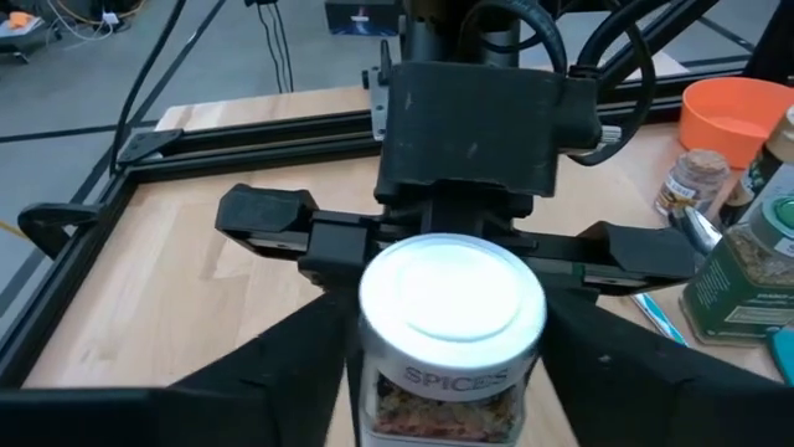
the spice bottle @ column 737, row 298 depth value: 0.242 m.
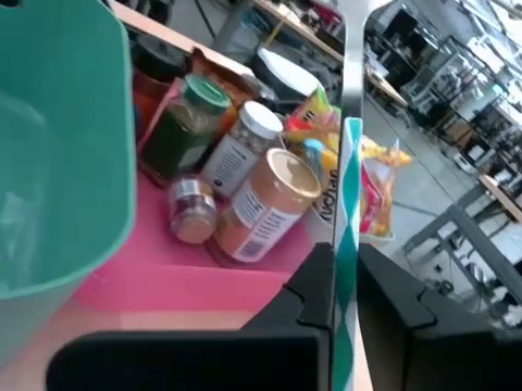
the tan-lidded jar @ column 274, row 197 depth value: 0.292 m.
